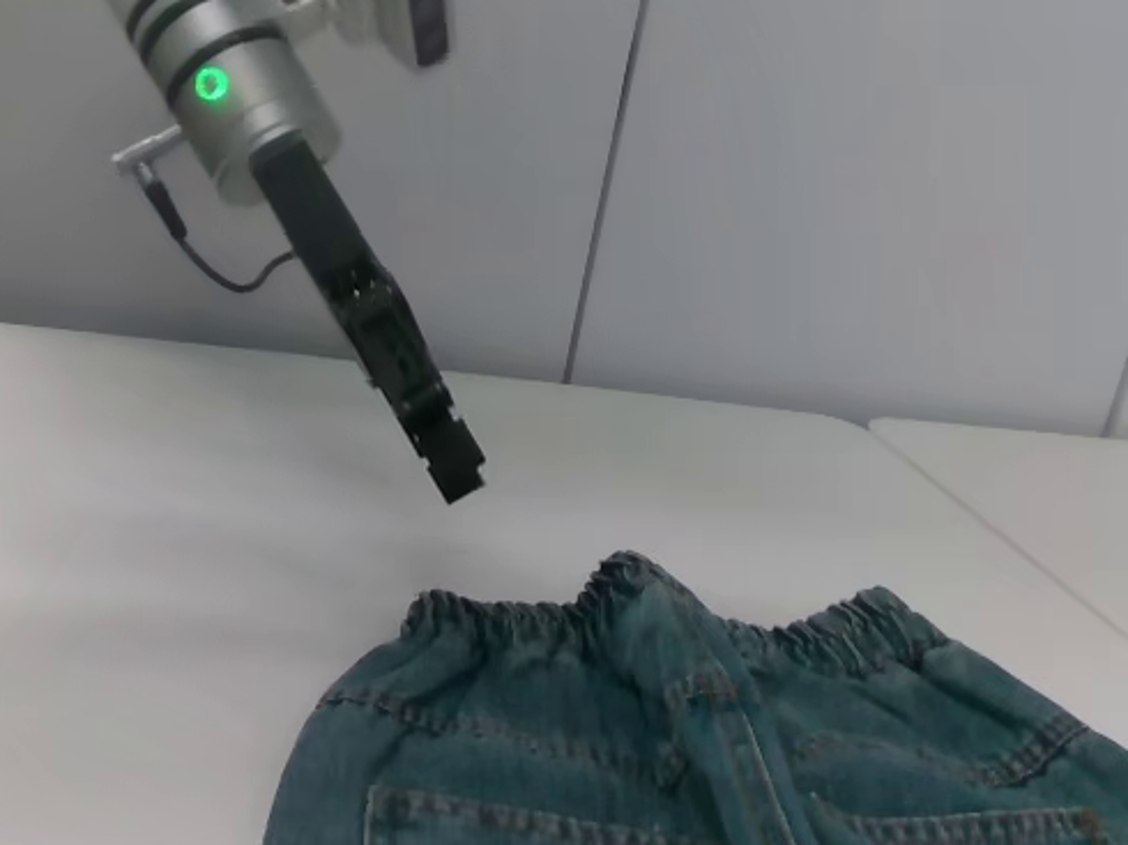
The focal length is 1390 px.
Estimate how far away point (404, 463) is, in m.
0.738
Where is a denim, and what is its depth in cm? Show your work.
Pixel: (618, 740)
Opposite edges: (307, 725), (1083, 725)
Span in pixels = 1083 - 307 = 776 px
Real span ≈ 29.5 cm
Depth = focal length * real span / span in pixels = 1390 * 29.5 / 776 = 52.8 cm
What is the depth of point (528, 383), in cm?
90.6
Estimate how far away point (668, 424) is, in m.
0.873
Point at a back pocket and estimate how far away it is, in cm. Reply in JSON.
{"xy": [433, 843], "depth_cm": 43.2}
